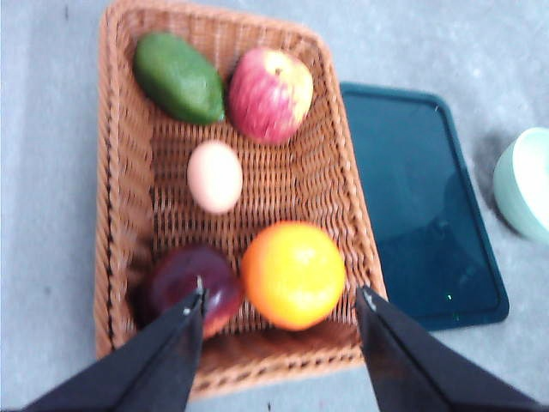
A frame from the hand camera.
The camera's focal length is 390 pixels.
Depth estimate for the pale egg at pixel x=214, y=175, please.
Roughly 29.8 centimeters
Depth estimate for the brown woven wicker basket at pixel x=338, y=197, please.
Roughly 32.9 centimeters
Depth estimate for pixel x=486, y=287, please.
Roughly 41.0 centimeters
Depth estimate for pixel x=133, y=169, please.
Roughly 28.7 centimeters
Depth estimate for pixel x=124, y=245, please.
Roughly 25.2 centimeters
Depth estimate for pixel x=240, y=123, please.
Roughly 33.5 centimeters
